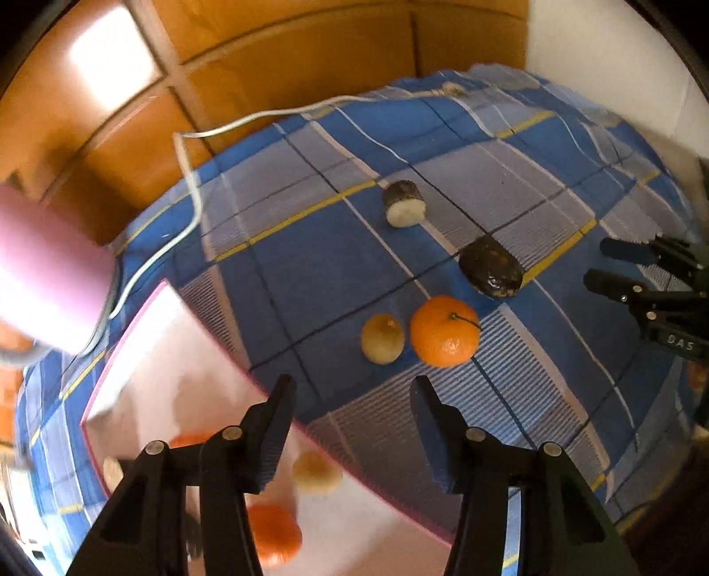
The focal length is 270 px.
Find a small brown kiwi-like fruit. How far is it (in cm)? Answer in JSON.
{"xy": [382, 335], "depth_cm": 15.1}
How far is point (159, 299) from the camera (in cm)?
18.4
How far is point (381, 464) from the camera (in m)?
0.137
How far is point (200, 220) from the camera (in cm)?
25.5
